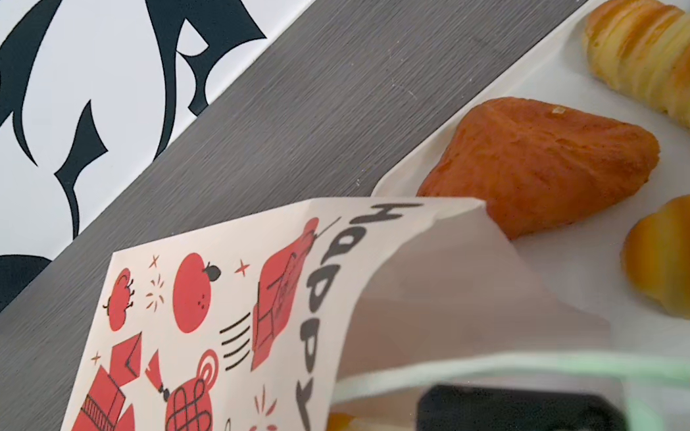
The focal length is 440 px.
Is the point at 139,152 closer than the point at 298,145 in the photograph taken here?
No

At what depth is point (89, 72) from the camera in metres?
0.440

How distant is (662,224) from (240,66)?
43.2cm

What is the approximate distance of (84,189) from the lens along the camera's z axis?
0.507 metres

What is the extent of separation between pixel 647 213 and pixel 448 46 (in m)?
0.192

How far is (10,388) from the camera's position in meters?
0.442

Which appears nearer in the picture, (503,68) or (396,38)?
(503,68)

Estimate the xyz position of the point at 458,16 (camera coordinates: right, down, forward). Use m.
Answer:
(0.092, -0.154, 0.393)

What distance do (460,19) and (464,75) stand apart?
0.055 metres

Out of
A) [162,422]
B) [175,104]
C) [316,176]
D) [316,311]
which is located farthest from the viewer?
[175,104]

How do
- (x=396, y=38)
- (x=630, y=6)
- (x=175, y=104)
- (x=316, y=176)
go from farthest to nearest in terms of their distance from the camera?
(x=175, y=104) → (x=396, y=38) → (x=316, y=176) → (x=630, y=6)

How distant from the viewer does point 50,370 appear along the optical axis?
426 mm

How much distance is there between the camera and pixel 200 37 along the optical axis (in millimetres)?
479

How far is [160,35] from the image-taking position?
457 millimetres

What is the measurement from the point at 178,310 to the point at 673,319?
25.3 cm

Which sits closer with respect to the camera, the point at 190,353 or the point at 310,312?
the point at 310,312

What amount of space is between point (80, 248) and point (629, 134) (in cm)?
52.8

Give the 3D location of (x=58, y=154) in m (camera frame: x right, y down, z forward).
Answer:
(-0.323, -0.064, 0.468)

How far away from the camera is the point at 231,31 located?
1.618ft

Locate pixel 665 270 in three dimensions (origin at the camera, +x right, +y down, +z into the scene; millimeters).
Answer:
(155, 26, 231)

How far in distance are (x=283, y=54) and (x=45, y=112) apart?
10.11 inches

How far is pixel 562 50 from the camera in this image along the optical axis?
0.336 m

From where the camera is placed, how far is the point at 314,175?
387 mm
